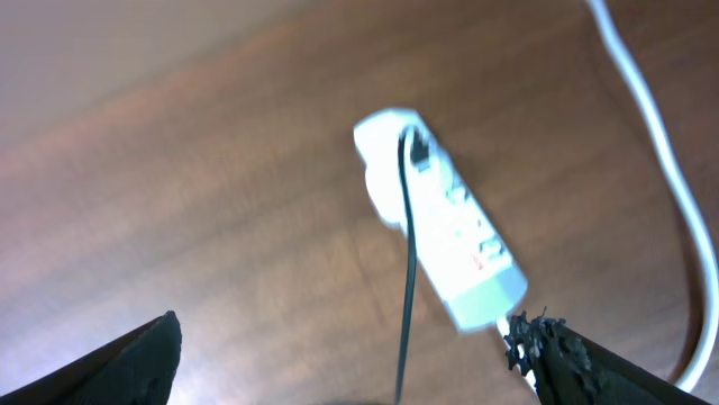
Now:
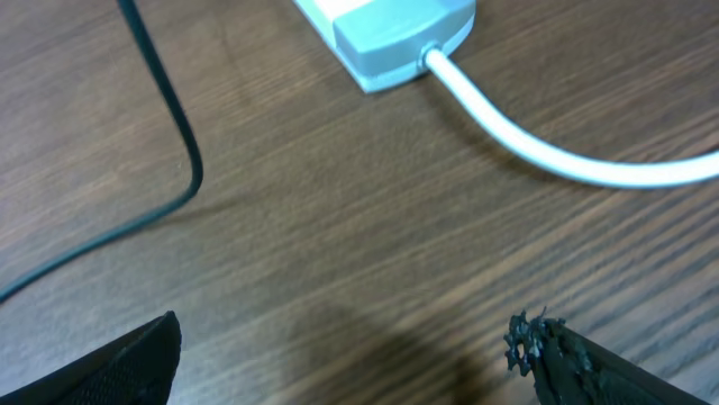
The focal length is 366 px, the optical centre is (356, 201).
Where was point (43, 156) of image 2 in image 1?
[250, 339]
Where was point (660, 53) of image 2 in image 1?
[622, 330]
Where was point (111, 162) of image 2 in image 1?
[300, 353]
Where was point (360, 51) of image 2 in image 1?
[462, 325]
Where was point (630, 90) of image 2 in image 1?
hidden
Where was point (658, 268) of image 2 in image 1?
out of view
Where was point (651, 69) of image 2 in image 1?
[616, 341]
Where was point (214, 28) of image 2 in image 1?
[348, 243]
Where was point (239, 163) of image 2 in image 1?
[385, 369]
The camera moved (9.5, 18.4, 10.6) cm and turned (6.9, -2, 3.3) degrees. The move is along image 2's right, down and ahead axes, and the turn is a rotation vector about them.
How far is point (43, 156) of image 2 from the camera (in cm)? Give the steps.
Same point in image 1: (250, 339)
Lens distortion: small
Without the rotation = (250, 339) rotated by (-6.9, 2, -3.3) degrees = (268, 396)
Disparity in y = 396 - 156 = 240 px
Pixels from centre = 396 - 201 = 195 px
Depth = (focal length * move down - pixels from centre * move ahead) / disparity = (366 * 18.4 - 195 * 10.6) / 240 = (6734.4 - 2067) / 240 = 4667.4 / 240 = 19.4 cm
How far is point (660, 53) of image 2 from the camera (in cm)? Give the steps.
Same point in image 1: (622, 330)
Lens distortion: small
Without the rotation = (622, 330) rotated by (-6.9, 2, -3.3) degrees = (665, 369)
Disparity in y = 369 - 53 = 316 px
Pixels from centre = 369 - 201 = 168 px
Depth = (focal length * move down - pixels from centre * move ahead) / disparity = (366 * 18.4 - 168 * 10.6) / 316 = (6734.4 - 1780.8) / 316 = 4953.6 / 316 = 15.7 cm
